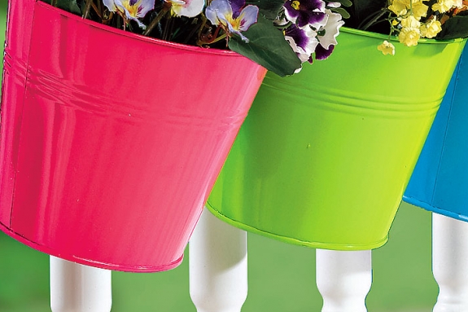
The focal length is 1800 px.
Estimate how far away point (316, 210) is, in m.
1.087
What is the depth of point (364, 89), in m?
1.063
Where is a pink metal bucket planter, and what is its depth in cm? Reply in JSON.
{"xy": [110, 137], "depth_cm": 99.6}
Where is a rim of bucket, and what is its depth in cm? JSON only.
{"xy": [123, 32], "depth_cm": 97.0}
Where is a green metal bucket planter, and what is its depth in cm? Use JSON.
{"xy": [335, 144], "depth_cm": 107.1}
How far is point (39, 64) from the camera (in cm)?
99.3
